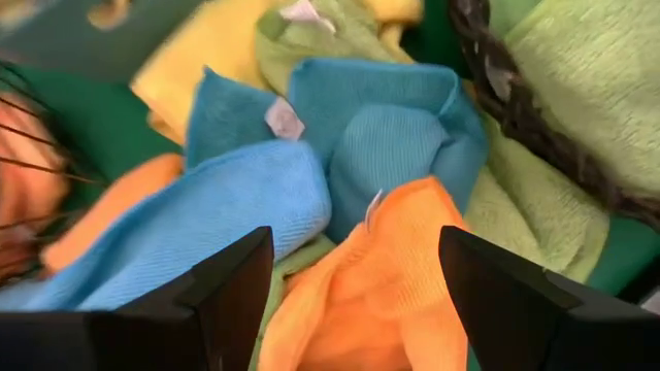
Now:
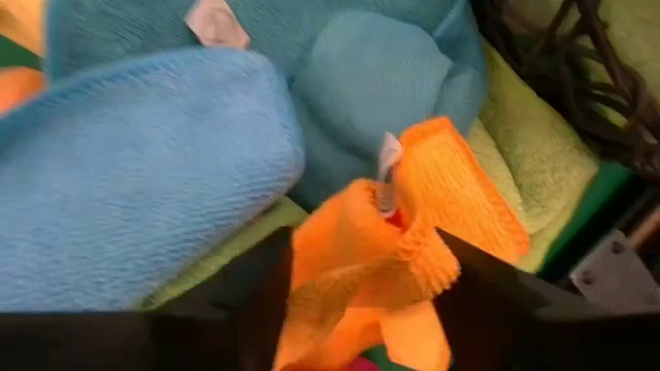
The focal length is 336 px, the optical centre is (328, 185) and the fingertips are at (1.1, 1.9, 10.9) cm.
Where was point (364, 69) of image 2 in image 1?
[378, 144]
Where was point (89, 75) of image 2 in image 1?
[207, 162]
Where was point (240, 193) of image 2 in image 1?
[288, 230]
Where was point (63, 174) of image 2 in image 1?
[192, 219]
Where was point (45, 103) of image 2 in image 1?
[183, 181]
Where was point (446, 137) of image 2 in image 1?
[430, 191]
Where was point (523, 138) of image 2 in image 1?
[528, 190]
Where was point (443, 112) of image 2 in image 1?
[437, 172]
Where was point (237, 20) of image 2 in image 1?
[297, 115]
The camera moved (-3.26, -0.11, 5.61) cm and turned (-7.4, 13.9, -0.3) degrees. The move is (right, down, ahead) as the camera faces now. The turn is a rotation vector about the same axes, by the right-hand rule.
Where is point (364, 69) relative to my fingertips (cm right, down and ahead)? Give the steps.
In image 1: (378, 144)
Lens distortion: small
Corrected for the turn = (378, 144) rotated by (7.4, -13.9, 0.3) degrees = (296, 99)
Shift in x = 296 - 364 = -68 px
Pixels from centre = 296 - 328 = -32 px
Depth = (focal length × move right - pixels from centre × move ahead) / shift = (336 × (-3.26) - (-32) × 5.61) / (-68) = (-1095.36 - (-179.52)) / (-68) = -915.84 / (-68) = 13.5 cm
Right of the camera = (x - centre x) × depth / focal length = (364 - 328) × 13.5 / 336 = 1.4 cm
Down from the camera = (y - centre y) × depth / focal length = (69 - 185) × 13.5 / 336 = -4.7 cm
Offset = (right, down, depth) - fingertips = (1.4, -4.7, 13.5) - (1.1, 1.9, 10.9) = (0.3, -6.6, 2.6) cm
Would closing now pinch that exact spot? no
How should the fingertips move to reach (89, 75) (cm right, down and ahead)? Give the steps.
In image 1: (207, 162)
Lens distortion: small
Corrected for the turn = (207, 162) rotated by (7.4, -13.9, 0.3) degrees = (100, 111)
Shift in y = 111 - 75 = 36 px
Pixels from centre = 111 - 185 = -74 px
Depth = (focal length × move down - pixels from centre × move ahead) / shift = (336 × (-0.11) - (-74) × 5.61) / 36 = (-36.96 - (-415.14)) / 36 = 378.18 / 36 = 10.5 cm
Right of the camera = (x - centre x) × depth / focal length = (89 - 328) × 10.5 / 336 = -7.5 cm
Down from the camera = (y - centre y) × depth / focal length = (75 - 185) × 10.5 / 336 = -3.4 cm
Offset = (right, down, depth) - fingertips = (-7.5, -3.4, 10.5) - (1.1, 1.9, 10.9) = (-8.6, -5.3, -0.4) cm
Would closing now pinch that exact spot? no
